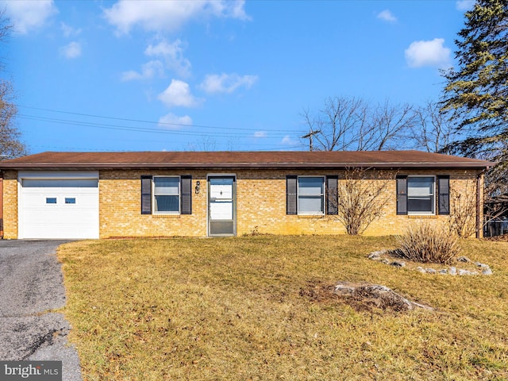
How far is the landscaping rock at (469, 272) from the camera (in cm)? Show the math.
Endpoints: (457, 272), (478, 272)
Real size ≈ 42.6 cm
Size in the image = 478 − 457 = 21 px
Focal length ≈ 330 px
Depth = focal length × real size / size in the image = 330 × 42.6 / 21 = 669.4 cm
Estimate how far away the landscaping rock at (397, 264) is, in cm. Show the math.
Endpoints: (390, 262), (405, 265)
Real size ≈ 32.7 cm
Size in the image = √((405 − 390)² + (265 − 262)²) = 15 px
Depth = focal length × real size / size in the image = 330 × 32.7 / 15 = 719.4 cm
